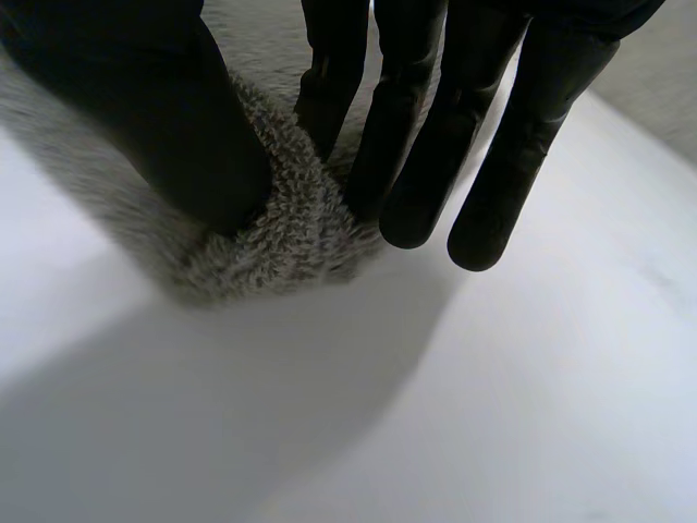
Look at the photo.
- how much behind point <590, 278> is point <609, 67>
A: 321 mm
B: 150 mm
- A
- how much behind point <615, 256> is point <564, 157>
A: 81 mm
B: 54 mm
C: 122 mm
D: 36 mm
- A
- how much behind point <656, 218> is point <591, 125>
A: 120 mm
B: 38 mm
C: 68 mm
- A
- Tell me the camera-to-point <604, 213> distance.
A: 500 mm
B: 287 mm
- B
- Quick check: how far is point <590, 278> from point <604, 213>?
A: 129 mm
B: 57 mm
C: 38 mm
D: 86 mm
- D
